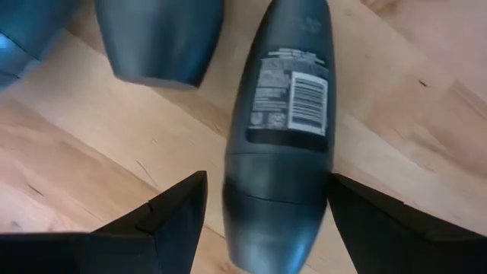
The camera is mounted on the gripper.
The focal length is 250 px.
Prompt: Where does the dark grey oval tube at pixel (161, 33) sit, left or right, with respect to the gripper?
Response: left

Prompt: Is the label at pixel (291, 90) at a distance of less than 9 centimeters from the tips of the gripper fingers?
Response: yes

